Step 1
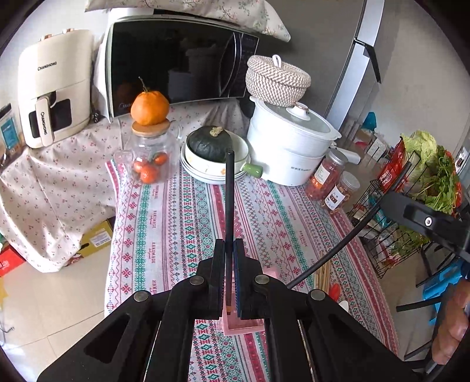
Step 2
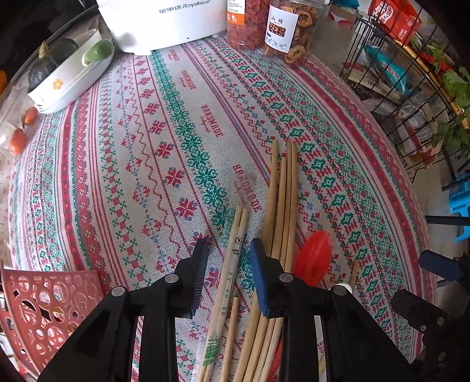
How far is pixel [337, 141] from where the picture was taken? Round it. The camera is 15 cm from pixel [337, 141].
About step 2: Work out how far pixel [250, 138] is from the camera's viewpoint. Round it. Around 15 cm.
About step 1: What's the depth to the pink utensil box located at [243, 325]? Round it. That's 17 cm.
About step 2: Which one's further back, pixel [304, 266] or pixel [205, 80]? Pixel [205, 80] is more distant.
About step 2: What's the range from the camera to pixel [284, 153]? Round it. Its depth is about 15 cm.
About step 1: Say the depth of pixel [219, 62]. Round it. Close to 43 cm.
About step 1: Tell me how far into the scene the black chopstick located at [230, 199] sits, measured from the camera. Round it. The black chopstick located at [230, 199] sits about 15 cm away.
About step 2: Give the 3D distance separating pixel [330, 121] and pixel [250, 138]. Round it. Straight line: 9 cm.
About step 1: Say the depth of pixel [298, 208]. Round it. Its depth is about 44 cm.
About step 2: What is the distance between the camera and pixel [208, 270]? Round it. Maybe 12 cm.
